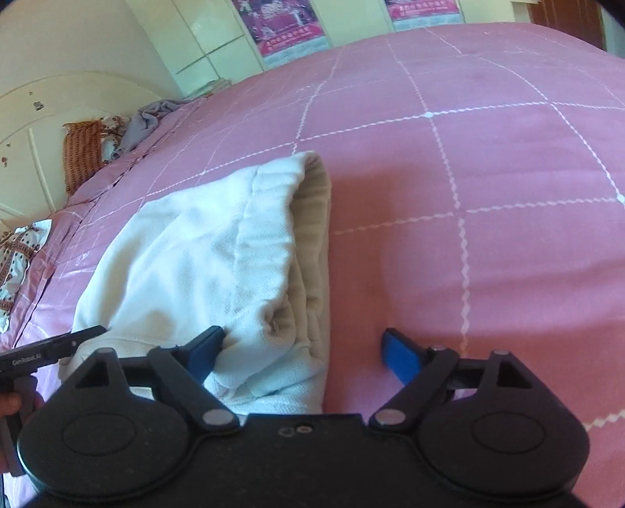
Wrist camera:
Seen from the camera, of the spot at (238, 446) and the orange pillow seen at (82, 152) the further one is the orange pillow seen at (82, 152).
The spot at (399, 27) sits 109.4 centimetres from the camera.
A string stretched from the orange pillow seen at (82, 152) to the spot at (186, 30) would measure 104.8 centimetres.
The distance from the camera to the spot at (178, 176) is 44.6 centimetres.
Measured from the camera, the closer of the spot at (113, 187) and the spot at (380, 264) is the spot at (380, 264).
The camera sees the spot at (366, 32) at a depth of 115.4 centimetres.
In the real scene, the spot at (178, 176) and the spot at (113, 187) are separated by 39.8 centimetres, point to point.
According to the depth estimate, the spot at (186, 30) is 120.4 centimetres from the camera.
